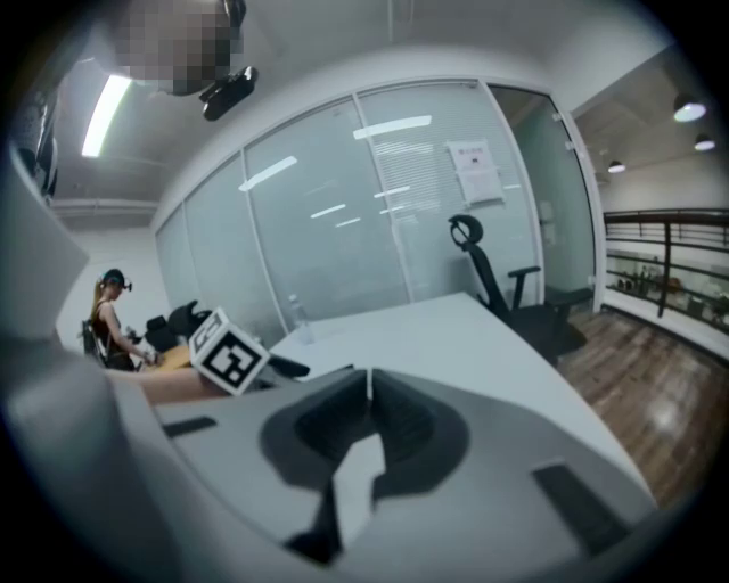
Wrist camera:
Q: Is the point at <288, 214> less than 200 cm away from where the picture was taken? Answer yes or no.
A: Yes
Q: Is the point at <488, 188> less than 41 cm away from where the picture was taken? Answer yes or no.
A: No
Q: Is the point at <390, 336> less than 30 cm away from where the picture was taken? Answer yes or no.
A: No
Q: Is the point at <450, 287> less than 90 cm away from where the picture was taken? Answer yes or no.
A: No
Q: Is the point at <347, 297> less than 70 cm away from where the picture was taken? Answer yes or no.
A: No
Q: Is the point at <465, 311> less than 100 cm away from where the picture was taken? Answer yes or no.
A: Yes
